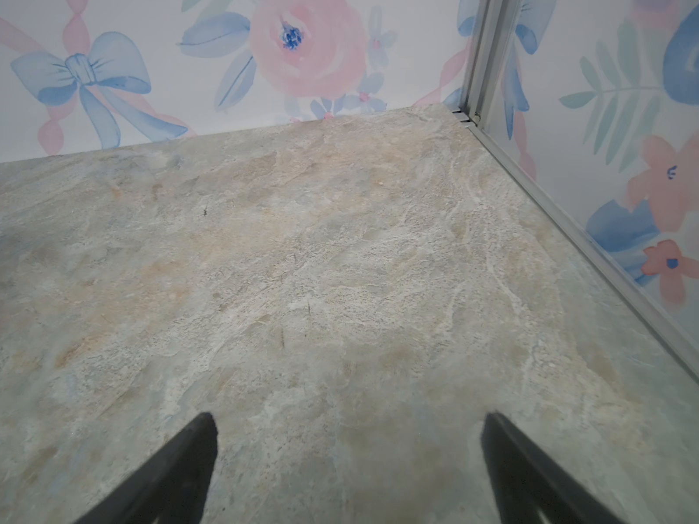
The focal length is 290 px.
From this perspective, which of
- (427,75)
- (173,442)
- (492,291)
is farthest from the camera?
(427,75)

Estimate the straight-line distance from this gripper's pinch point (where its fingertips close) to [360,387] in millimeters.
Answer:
81

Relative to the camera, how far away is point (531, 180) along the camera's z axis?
354mm

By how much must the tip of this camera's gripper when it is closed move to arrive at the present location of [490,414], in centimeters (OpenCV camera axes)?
(4.0, -0.6, -0.5)

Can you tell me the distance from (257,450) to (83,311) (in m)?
0.177

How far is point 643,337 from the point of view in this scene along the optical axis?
176 mm

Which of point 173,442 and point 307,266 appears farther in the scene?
point 307,266

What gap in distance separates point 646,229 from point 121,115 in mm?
584

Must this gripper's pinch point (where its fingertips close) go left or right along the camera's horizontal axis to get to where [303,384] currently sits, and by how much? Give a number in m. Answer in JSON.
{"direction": "left", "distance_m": 0.032}

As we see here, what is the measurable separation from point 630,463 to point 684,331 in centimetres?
15.7

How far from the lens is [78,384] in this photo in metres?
0.193

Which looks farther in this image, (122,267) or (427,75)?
(427,75)

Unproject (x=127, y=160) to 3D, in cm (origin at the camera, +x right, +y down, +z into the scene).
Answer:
(-27.3, -11.8, 37.6)

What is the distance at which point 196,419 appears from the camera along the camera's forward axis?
8.9 centimetres

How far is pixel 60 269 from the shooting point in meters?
0.260

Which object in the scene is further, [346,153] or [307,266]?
[346,153]

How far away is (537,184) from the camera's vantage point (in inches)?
13.75

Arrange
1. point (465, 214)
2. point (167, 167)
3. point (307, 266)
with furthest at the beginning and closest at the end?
point (167, 167), point (465, 214), point (307, 266)

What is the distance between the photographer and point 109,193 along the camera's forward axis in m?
0.332

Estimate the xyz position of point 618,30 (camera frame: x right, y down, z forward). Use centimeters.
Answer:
(22.2, -17.7, 23.1)

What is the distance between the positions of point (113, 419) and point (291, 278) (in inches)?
5.09

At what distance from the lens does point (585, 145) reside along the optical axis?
27.8cm

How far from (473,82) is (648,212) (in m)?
0.265

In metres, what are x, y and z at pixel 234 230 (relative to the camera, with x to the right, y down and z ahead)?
(-0.104, -0.027, 0.274)

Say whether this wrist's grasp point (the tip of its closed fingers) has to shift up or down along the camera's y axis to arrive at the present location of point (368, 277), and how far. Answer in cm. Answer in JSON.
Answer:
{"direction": "up", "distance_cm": 3.9}

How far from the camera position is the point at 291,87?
15.71 inches

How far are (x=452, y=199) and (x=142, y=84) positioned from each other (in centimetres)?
39.8
